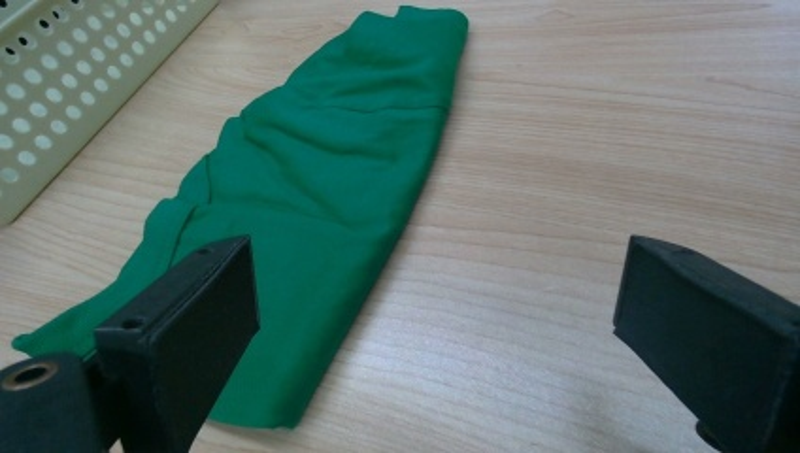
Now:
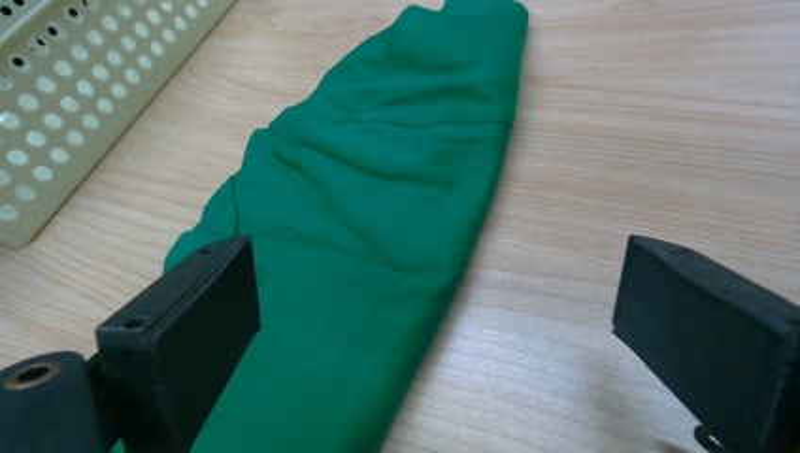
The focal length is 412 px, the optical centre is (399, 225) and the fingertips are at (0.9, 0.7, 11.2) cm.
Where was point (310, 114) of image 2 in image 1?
[277, 101]
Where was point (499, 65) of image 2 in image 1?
[437, 61]
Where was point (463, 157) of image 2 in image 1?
[405, 135]
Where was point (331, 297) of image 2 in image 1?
[290, 247]
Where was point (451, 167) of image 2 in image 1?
[395, 143]
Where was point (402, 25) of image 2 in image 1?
[358, 28]
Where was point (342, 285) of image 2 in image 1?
[300, 238]
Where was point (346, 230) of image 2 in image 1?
[305, 196]
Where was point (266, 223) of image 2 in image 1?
[237, 192]
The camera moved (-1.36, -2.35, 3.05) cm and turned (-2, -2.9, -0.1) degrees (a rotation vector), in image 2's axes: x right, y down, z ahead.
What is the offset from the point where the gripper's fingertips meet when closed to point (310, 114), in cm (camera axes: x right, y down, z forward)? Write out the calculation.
Same point in image 1: (277, 101)
Lens distortion: small
With the camera's turn undone = (277, 101) rotated by (2, 2.9, 0.1) degrees = (298, 87)
Shift in y = 87 - 114 = -27 px
Pixels from centre = 87 - 225 = -138 px
Depth = (focal length × move down - pixels from centre × move ahead) / shift = (412 × (-2.35) - (-138) × 3.05) / (-27) = (-968.2 - (-420.9)) / (-27) = -547.3 / (-27) = 20.3 cm
Right of the camera = (x - centre x) × depth / focal length = (310 - 399) × 20.3 / 412 = -4.4 cm
Down from the camera = (y - centre y) × depth / focal length = (114 - 225) × 20.3 / 412 = -5.5 cm
Offset = (right, down, depth) - fingertips = (-4.4, -5.5, 20.3) - (0.9, 0.7, 11.2) = (-5.3, -6.2, 9.1) cm
Would closing now pinch that exact spot? no
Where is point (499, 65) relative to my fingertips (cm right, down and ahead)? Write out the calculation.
Same point in image 1: (437, 61)
Lens distortion: small
With the camera's turn undone = (437, 61) rotated by (2, 2.9, 0.1) degrees = (459, 43)
Shift in x = 459 - 499 = -40 px
Pixels from centre = 459 - 399 = 60 px
Depth = (focal length × move right - pixels from centre × move ahead) / shift = (412 × (-1.36) - 60 × 3.05) / (-40) = (-560.32 - 183) / (-40) = -743.32 / (-40) = 18.6 cm
Right of the camera = (x - centre x) × depth / focal length = (499 - 399) × 18.6 / 412 = 4.5 cm
Down from the camera = (y - centre y) × depth / focal length = (65 - 225) × 18.6 / 412 = -7.2 cm
Offset = (right, down, depth) - fingertips = (4.5, -7.2, 18.6) - (0.9, 0.7, 11.2) = (3.6, -7.9, 7.4) cm
Would closing now pinch that exact spot? no
